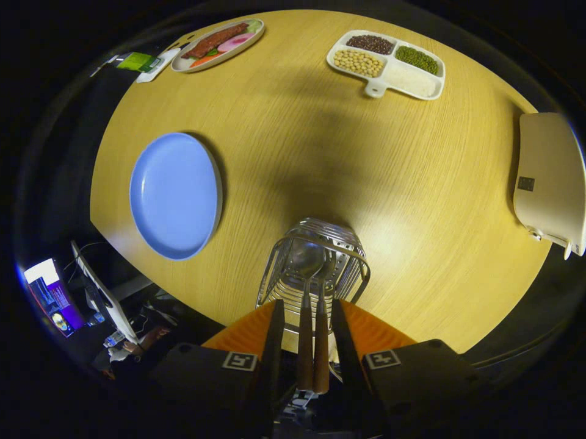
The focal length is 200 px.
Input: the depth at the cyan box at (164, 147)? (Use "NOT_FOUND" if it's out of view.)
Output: NOT_FOUND
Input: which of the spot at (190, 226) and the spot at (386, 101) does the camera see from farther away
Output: The spot at (190, 226)
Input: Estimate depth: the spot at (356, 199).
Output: 8 inches
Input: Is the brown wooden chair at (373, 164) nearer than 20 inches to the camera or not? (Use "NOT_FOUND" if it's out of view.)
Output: NOT_FOUND
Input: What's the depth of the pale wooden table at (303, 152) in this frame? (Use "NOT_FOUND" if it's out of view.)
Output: 9 inches
